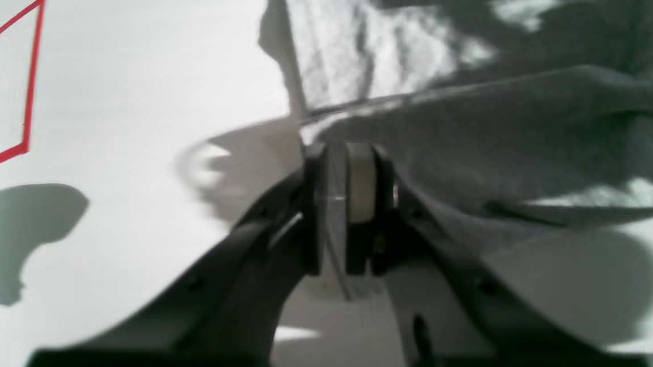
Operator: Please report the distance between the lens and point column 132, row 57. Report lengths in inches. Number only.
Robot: 10.5
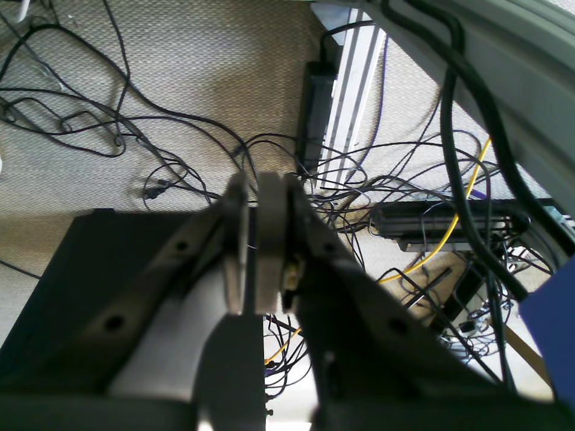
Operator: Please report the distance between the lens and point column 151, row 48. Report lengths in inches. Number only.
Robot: 21.8
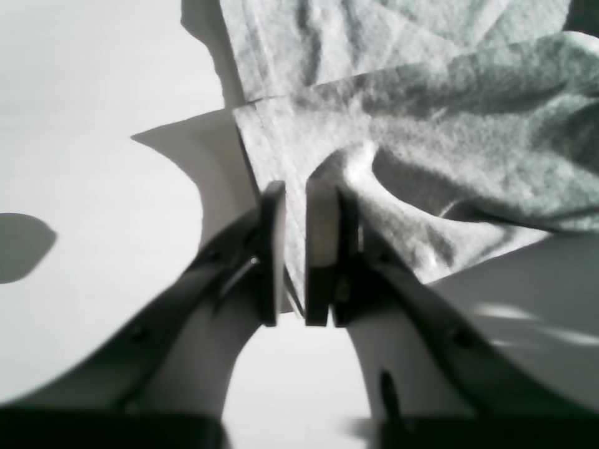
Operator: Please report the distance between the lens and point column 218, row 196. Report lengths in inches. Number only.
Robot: 7.9
